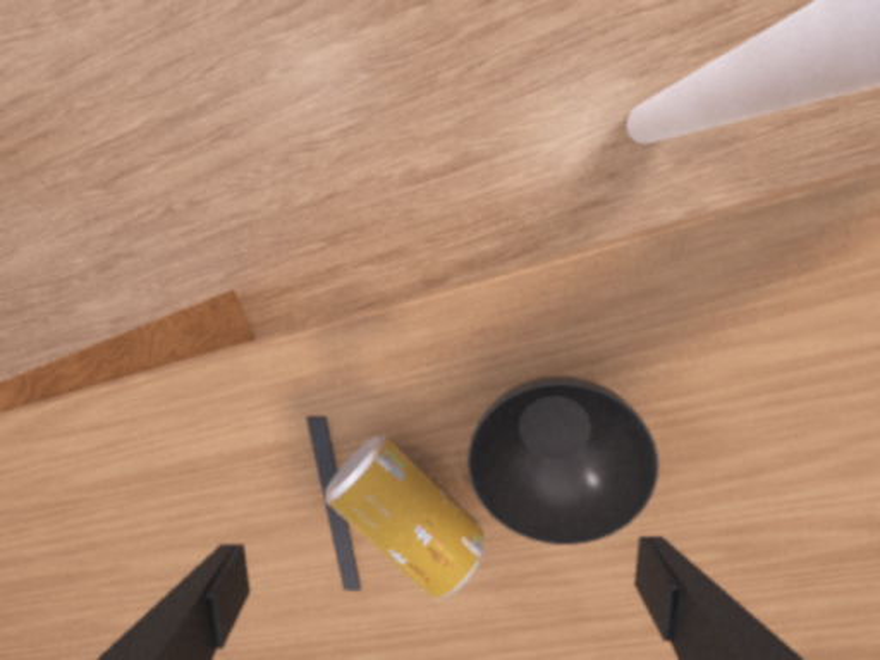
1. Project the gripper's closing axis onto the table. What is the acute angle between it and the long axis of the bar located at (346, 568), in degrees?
84°
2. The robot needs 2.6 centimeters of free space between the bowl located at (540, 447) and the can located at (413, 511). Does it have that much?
yes
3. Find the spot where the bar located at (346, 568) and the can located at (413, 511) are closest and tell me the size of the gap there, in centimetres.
1.5 centimeters
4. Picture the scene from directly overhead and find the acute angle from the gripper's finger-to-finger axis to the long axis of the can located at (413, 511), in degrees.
46°
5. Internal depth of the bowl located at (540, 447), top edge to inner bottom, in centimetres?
5.6 centimeters
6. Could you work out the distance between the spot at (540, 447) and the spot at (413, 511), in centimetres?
11.2 centimeters
